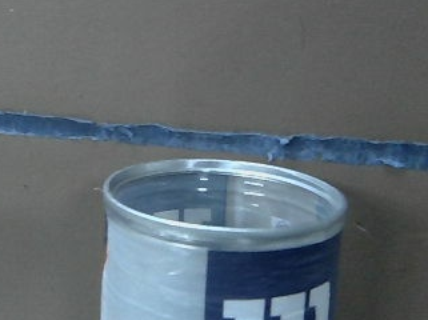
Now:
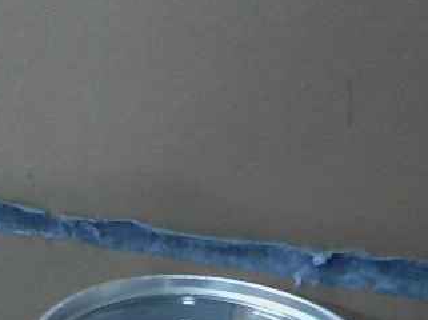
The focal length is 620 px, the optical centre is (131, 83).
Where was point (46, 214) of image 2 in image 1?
[93, 123]
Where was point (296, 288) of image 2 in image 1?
[270, 162]
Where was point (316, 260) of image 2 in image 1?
[282, 142]
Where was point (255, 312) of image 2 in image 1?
[244, 181]
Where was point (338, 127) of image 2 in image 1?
[295, 52]
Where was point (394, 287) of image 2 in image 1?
[334, 157]
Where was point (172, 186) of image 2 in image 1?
[184, 98]
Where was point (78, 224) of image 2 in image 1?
[116, 129]
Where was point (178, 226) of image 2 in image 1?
[188, 126]
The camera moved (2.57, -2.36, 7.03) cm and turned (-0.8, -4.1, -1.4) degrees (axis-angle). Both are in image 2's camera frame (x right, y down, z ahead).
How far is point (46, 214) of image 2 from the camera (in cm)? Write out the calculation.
Same point in image 1: (93, 123)
Lens distortion: small
With the camera's turn undone = (93, 123) rotated by (0.8, 4.1, 1.4) degrees = (137, 114)
Disparity in y = 114 - 214 = -100 px
Pixels from centre = 114 - 83 = 31 px
Depth = (focal length * move down - pixels from centre * move ahead) / disparity = (620 * (-2.36) - 31 * 7.03) / (-100) = (-1463.2 - 217.93) / (-100) = -1681.13 / (-100) = 16.8 cm
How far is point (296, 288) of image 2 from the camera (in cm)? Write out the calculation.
Same point in image 1: (270, 162)
Lens distortion: small
With the camera's turn undone = (270, 162) rotated by (0.8, 4.1, 1.4) degrees = (315, 159)
Disparity in y = 159 - 288 = -129 px
Pixels from centre = 159 - 83 = 76 px
Depth = (focal length * move down - pixels from centre * move ahead) / disparity = (620 * (-2.36) - 76 * 7.03) / (-129) = (-1463.2 - 534.28) / (-129) = -1997.48 / (-129) = 15.5 cm
